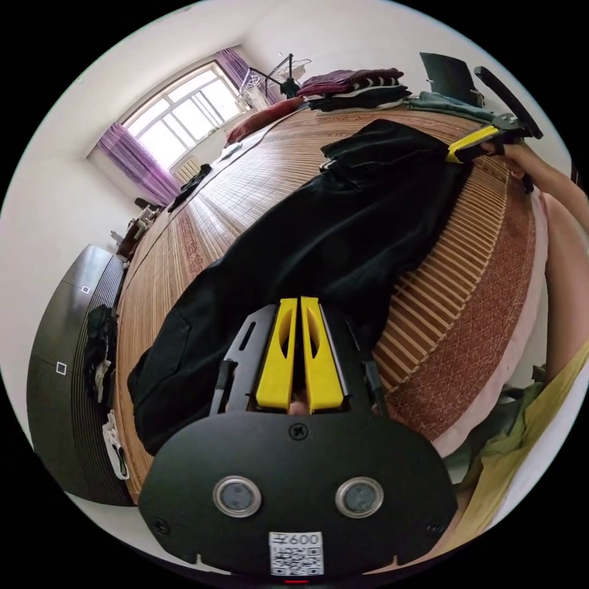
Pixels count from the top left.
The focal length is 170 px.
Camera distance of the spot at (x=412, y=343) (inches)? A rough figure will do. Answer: I'd estimate 4 inches.
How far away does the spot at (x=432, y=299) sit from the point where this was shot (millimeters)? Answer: Roughly 99 millimeters from the viewpoint.
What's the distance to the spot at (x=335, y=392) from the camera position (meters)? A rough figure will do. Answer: The camera is 0.06 meters from the spot at (x=335, y=392).
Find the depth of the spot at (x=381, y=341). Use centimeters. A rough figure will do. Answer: Roughly 10 centimeters from the viewpoint.
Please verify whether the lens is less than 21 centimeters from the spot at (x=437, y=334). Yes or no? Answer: Yes
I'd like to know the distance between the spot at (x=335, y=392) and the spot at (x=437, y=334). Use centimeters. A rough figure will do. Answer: Roughly 8 centimeters.
